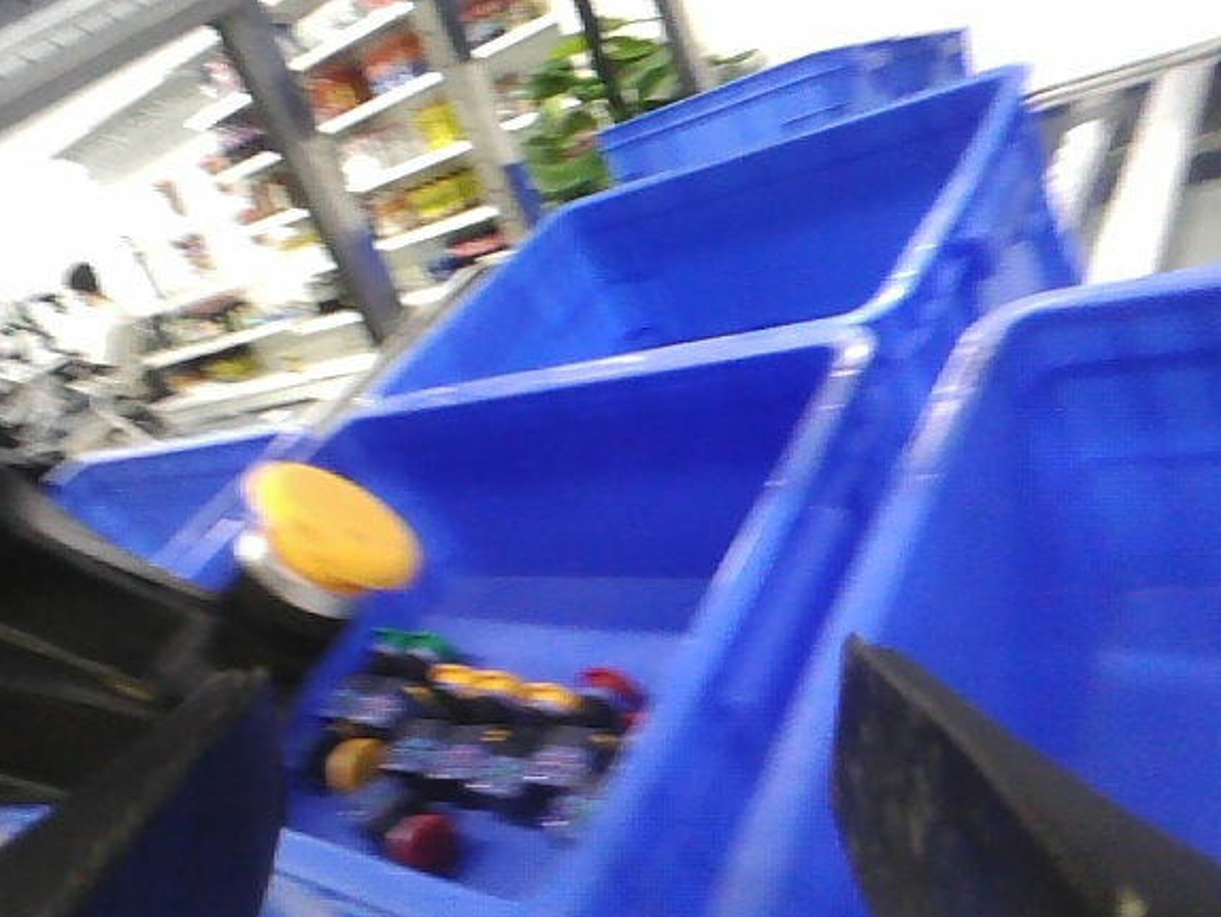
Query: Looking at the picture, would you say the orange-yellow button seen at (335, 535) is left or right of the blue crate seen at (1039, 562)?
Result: left
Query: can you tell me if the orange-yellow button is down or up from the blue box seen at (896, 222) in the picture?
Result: down
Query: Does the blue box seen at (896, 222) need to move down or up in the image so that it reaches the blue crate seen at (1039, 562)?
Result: down
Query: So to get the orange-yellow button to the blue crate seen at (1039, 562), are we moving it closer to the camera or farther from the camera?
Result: farther
